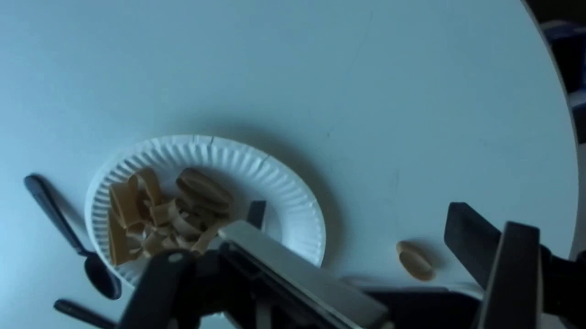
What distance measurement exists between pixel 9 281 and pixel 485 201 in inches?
20.22

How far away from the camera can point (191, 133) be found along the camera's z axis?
275 mm

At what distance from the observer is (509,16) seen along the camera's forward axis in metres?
0.218

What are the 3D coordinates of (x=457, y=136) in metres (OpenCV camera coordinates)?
(0.129, -0.024, 0.266)

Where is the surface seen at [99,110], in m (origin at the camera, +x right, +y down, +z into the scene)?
(-0.156, -0.045, 0.267)

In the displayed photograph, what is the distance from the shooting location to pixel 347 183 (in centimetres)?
29.6

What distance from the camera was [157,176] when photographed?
288 millimetres

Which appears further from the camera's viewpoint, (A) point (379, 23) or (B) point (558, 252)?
(B) point (558, 252)

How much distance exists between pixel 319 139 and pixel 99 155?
0.623ft

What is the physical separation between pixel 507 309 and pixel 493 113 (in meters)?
0.217

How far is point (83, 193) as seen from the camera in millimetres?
313

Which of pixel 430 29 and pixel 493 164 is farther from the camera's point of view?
pixel 493 164

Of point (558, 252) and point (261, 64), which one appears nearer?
point (261, 64)

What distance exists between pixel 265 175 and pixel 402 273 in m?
0.187

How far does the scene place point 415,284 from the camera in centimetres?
36.3

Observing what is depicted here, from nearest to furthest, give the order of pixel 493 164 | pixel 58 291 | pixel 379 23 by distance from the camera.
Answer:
pixel 379 23
pixel 493 164
pixel 58 291

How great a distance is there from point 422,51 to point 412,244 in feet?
0.610

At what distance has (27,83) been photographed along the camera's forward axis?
0.257 metres

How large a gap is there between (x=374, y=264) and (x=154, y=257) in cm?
28.7

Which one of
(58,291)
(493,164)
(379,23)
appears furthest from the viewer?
(58,291)

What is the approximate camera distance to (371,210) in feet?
1.021

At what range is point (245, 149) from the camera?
26.8 cm

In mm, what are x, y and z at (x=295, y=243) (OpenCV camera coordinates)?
(1, 75, 329)
